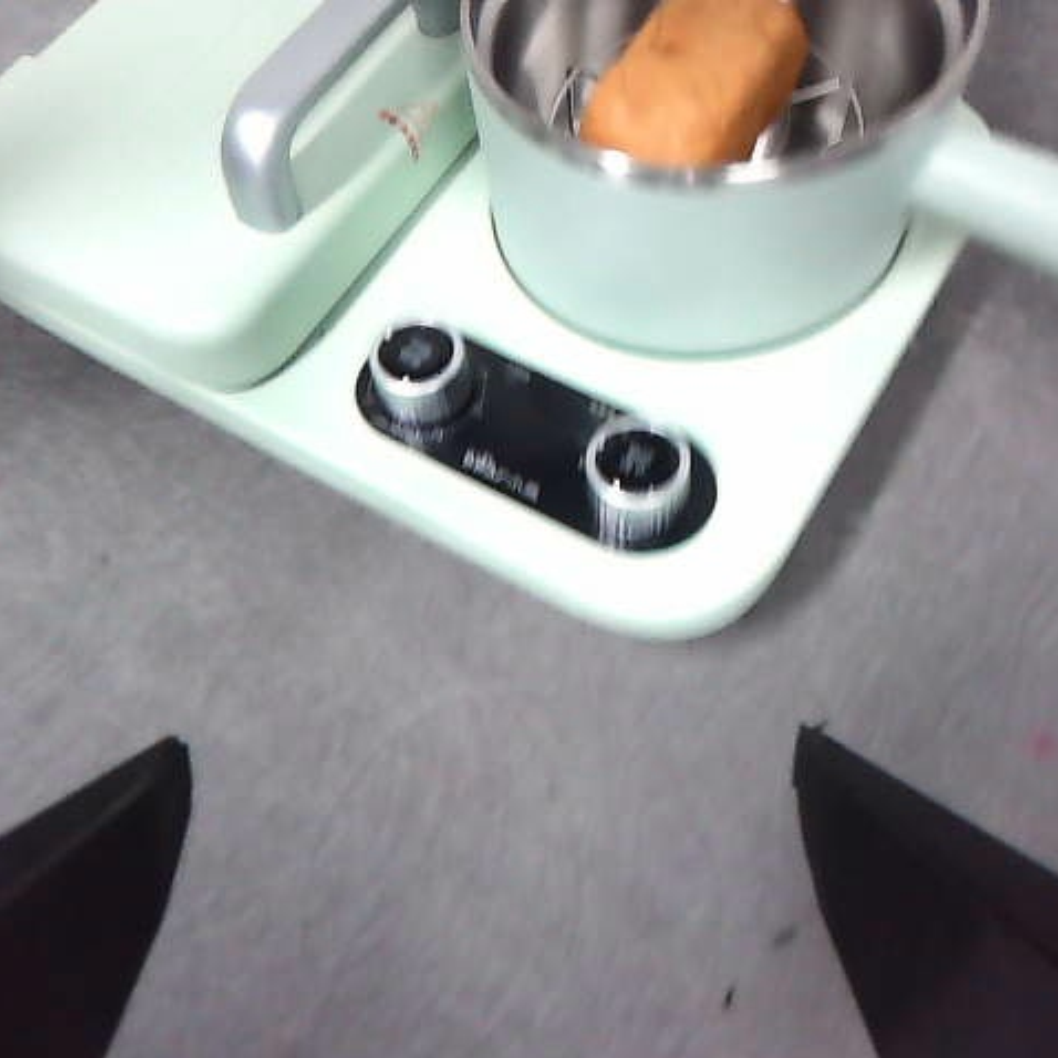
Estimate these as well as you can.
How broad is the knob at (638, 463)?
Something like 3.2 cm.
